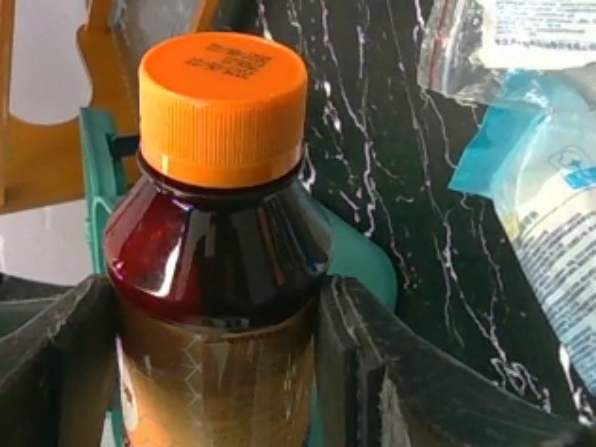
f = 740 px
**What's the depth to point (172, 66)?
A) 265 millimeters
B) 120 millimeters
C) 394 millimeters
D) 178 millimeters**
B

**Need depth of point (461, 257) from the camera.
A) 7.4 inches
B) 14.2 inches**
B

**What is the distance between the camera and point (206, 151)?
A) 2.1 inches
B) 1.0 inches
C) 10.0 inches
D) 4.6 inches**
D

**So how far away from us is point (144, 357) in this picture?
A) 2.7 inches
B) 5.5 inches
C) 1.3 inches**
B

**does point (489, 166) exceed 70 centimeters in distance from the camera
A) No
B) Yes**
A

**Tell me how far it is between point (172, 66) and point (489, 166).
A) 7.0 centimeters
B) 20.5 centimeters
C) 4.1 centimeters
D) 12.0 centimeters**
B

